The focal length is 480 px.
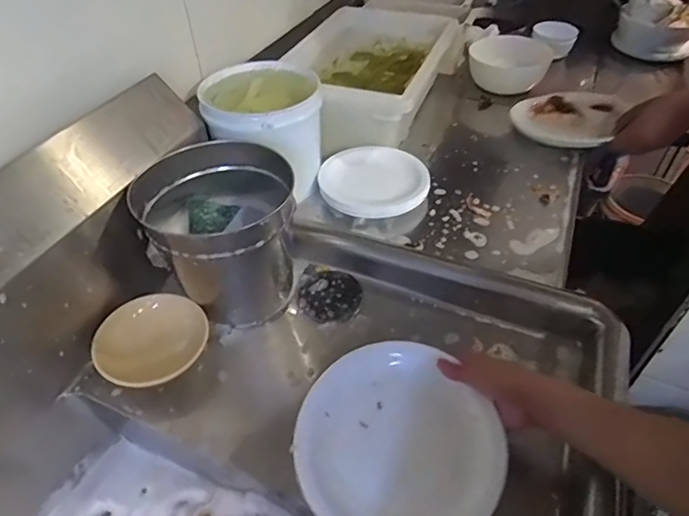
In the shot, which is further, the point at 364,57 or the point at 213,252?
the point at 364,57

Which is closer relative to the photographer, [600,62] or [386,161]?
[386,161]

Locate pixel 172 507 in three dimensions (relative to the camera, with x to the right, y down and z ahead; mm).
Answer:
(-234, 339, 657)

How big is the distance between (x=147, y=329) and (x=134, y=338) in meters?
0.019

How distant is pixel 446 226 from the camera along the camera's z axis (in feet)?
2.586

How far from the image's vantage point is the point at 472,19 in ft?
4.613

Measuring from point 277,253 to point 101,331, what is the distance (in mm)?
249

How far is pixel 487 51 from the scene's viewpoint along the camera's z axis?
1123 millimetres

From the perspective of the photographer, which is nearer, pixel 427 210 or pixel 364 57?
pixel 427 210

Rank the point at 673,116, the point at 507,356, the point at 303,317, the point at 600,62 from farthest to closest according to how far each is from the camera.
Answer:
the point at 600,62, the point at 673,116, the point at 303,317, the point at 507,356

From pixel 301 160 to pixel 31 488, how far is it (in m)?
0.605

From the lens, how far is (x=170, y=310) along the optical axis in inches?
26.00

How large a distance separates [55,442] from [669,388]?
110.7 cm

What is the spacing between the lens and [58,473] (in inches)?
26.72

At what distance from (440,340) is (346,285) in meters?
0.167

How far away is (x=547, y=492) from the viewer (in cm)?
59.5

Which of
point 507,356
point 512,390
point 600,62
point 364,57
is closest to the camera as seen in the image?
point 512,390

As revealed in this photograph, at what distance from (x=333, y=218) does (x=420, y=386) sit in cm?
34.8

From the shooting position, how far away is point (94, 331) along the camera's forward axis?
643mm

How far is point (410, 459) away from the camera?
1.784 feet

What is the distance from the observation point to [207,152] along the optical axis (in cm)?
70.9

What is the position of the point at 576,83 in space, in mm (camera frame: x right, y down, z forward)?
(613, -461, 1277)

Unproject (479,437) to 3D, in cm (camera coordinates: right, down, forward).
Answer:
(15.0, 19.9, 53.6)
